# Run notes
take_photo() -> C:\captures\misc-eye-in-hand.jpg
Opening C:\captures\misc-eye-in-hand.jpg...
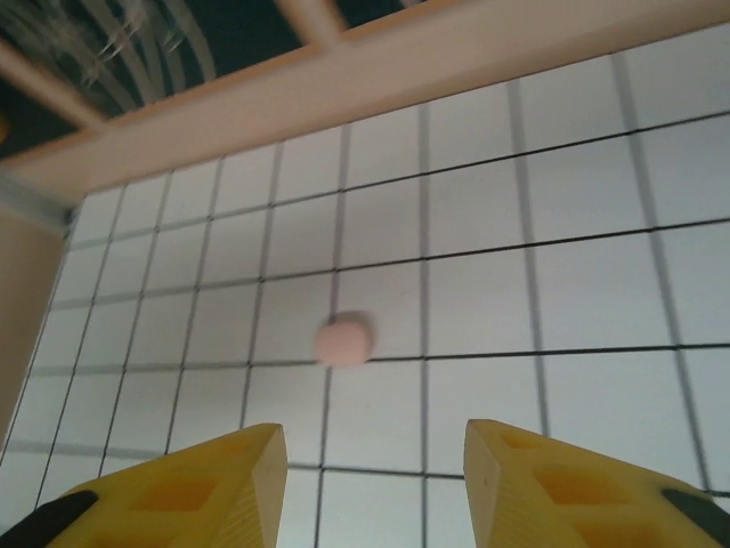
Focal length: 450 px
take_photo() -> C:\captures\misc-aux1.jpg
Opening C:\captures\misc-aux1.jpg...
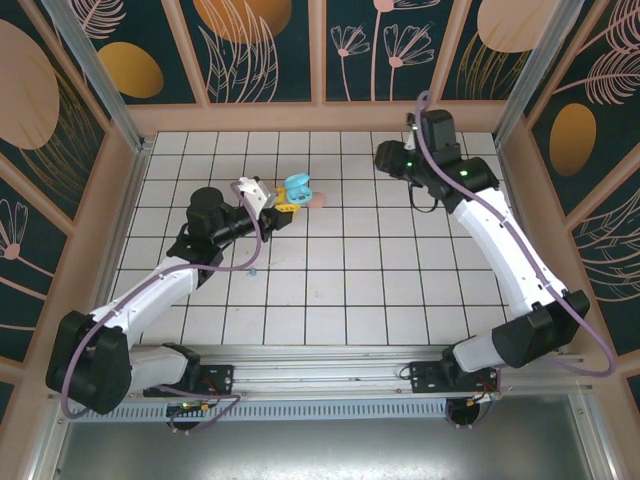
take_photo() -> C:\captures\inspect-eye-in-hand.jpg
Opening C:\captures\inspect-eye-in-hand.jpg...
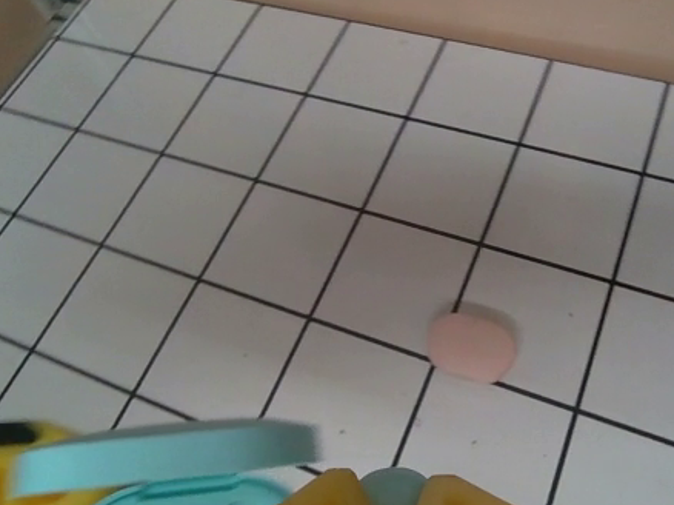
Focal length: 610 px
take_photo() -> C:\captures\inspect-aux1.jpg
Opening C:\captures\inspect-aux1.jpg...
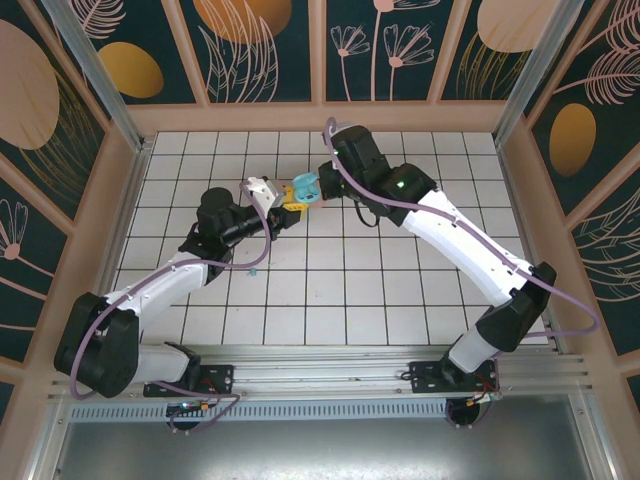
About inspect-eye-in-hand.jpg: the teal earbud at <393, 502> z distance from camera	3.2 inches.
